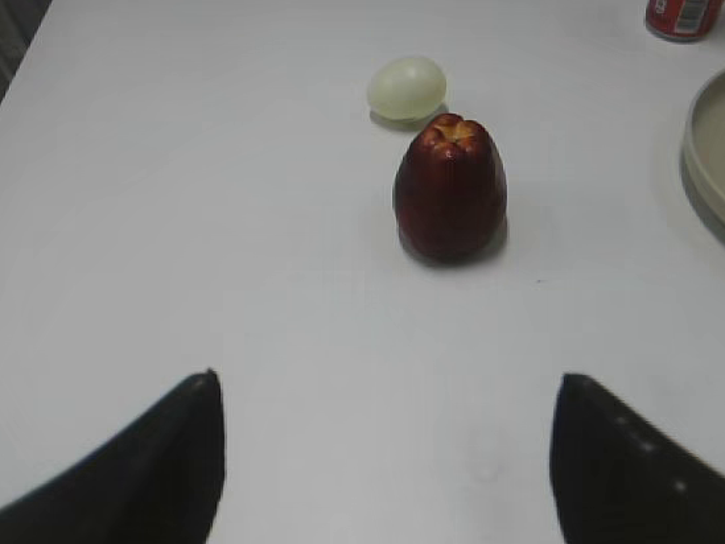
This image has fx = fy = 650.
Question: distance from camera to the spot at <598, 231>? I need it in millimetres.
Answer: 422 mm

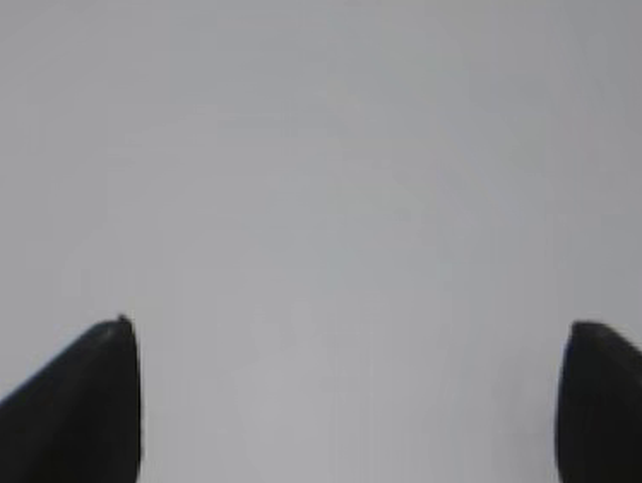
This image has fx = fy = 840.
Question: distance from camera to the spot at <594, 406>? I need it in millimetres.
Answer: 107 mm

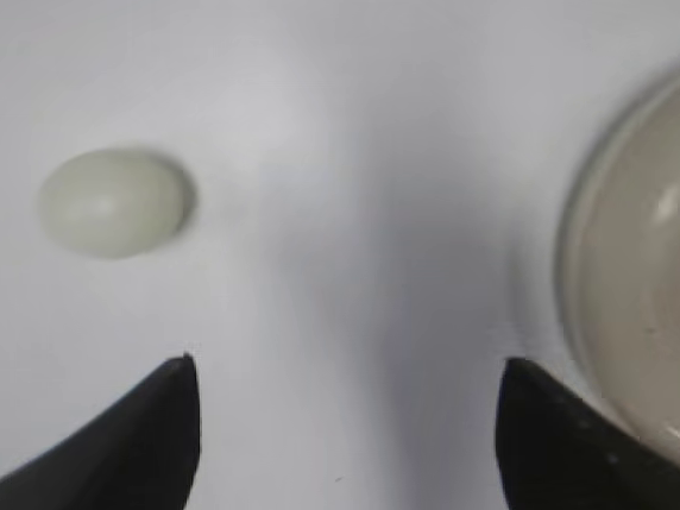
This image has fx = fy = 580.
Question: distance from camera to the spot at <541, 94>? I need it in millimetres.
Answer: 264 mm

